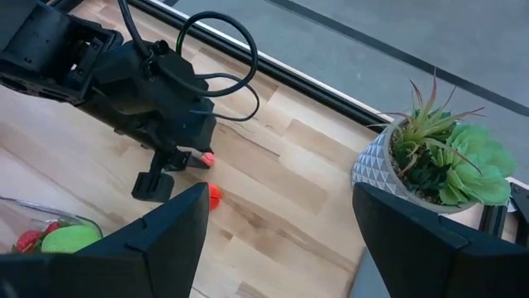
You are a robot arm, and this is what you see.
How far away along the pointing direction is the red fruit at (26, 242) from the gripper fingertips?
Still 18.8 cm.
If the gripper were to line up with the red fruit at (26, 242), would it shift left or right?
I'm going with left.
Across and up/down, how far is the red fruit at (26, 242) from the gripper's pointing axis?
Move the gripper 32.1 cm left and 18.5 cm down.
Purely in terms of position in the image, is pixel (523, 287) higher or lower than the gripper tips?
In the image, pixel (523, 287) appears lower than the gripper tips.
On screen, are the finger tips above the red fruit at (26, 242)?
Yes.
